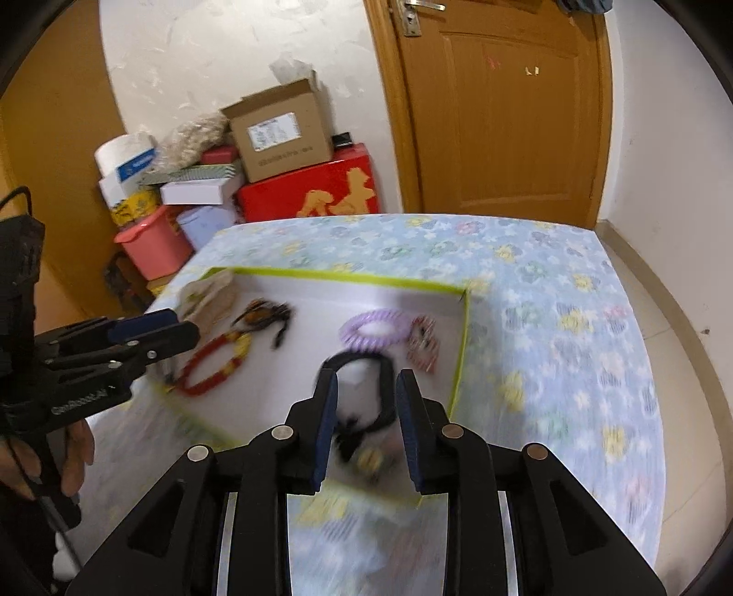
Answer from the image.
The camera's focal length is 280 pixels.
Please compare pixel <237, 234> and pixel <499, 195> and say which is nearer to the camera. Pixel <237, 234>
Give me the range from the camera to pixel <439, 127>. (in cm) Around 71.8 centimetres
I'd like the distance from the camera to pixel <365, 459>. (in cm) Around 13.1 centimetres
